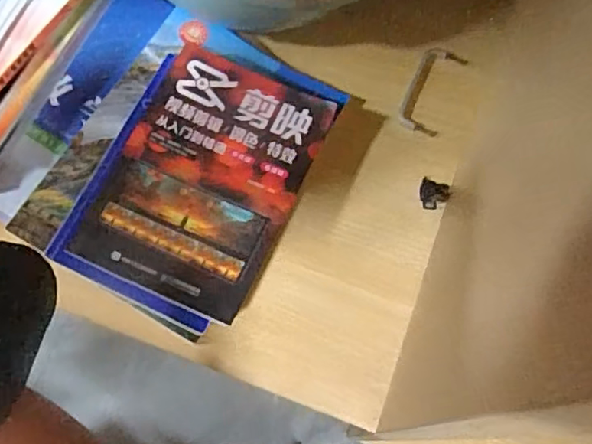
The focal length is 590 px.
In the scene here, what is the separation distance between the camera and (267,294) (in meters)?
0.573

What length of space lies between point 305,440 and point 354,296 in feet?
2.470

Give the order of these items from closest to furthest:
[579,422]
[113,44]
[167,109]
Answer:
1. [167,109]
2. [113,44]
3. [579,422]

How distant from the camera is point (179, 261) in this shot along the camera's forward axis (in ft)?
1.742

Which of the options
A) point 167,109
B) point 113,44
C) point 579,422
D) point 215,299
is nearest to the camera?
point 215,299

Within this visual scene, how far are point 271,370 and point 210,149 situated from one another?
0.712 ft

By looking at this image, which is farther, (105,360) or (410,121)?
(105,360)

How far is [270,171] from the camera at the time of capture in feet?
1.835

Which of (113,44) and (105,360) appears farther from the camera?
(105,360)

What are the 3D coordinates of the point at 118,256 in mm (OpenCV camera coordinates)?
(-160, 31, 531)

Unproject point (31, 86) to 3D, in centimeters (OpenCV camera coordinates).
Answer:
(-26.4, -13.5, 58.8)

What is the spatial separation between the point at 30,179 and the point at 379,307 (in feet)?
1.180

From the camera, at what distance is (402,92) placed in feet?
2.056

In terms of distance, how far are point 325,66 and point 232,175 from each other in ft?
0.601

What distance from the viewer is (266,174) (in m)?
0.559

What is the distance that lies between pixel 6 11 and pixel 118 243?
24.7 cm

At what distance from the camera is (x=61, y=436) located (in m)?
0.355

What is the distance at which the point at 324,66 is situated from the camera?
65.3 centimetres

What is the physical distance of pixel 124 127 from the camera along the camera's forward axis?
583mm

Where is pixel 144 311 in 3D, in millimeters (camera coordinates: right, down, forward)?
(-140, 83, 545)

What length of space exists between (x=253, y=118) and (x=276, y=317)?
195 millimetres

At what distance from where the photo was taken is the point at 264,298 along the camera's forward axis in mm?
572
